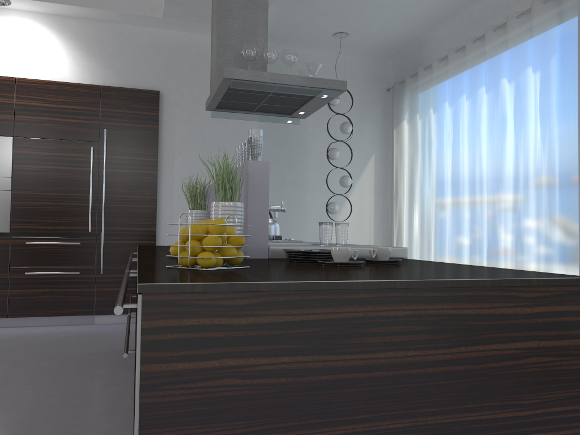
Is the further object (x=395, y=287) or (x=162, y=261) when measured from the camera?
(x=162, y=261)

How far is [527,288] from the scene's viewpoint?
139 centimetres

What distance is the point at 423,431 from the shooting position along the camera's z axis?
1.29 m

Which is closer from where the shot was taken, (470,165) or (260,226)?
(260,226)

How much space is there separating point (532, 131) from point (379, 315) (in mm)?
4027

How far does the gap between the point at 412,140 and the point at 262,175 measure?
468cm

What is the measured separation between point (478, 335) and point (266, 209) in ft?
3.91

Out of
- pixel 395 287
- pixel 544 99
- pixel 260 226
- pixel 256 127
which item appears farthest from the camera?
pixel 256 127

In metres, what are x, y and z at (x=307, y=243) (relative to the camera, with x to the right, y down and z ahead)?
(0.12, 0.18, 3.42)

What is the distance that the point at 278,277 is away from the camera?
1289mm

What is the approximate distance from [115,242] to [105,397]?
2.58m

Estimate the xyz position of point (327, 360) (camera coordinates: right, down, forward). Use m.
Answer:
(0.09, 0.35, 1.22)

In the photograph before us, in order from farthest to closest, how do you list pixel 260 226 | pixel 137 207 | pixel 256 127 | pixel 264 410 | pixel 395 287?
pixel 256 127, pixel 137 207, pixel 260 226, pixel 395 287, pixel 264 410

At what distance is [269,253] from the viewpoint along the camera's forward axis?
7.56 ft

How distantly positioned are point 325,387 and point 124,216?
4.49 metres

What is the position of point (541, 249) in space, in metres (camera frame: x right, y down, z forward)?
(2.21, 0.28, 4.42)

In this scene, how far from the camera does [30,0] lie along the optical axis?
16.0 feet

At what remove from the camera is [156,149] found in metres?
5.41

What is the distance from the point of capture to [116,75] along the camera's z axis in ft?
17.6

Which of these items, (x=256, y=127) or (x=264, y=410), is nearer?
(x=264, y=410)

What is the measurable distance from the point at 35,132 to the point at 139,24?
5.20 feet

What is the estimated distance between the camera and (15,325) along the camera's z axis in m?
5.01

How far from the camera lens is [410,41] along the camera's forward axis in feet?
21.5
